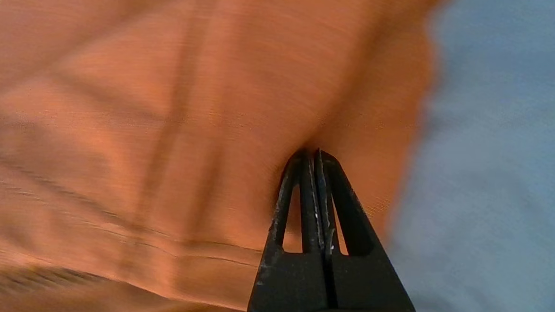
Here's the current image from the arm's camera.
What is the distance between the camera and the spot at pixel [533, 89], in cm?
15.6 cm
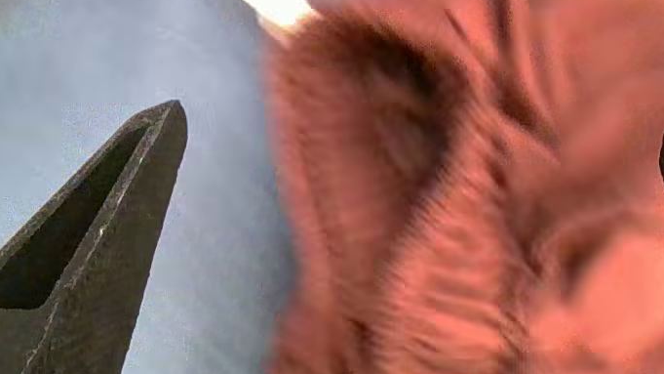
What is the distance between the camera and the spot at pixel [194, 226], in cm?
20.3 cm
